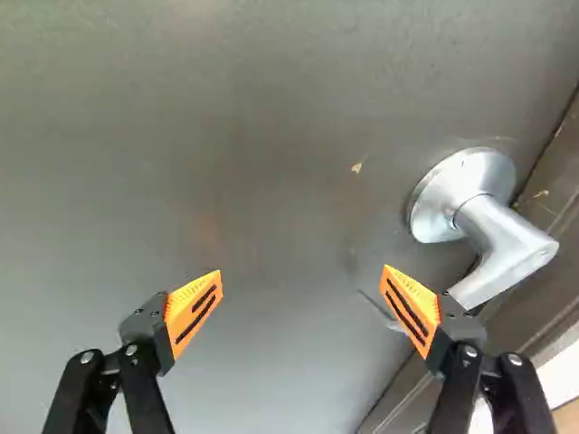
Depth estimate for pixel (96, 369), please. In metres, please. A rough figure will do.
0.10
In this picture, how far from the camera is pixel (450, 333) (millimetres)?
111
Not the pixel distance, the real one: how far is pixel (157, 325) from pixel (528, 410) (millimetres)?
169
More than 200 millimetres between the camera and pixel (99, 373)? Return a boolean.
False
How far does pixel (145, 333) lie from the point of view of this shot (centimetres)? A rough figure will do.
11
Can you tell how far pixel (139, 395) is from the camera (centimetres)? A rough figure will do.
8
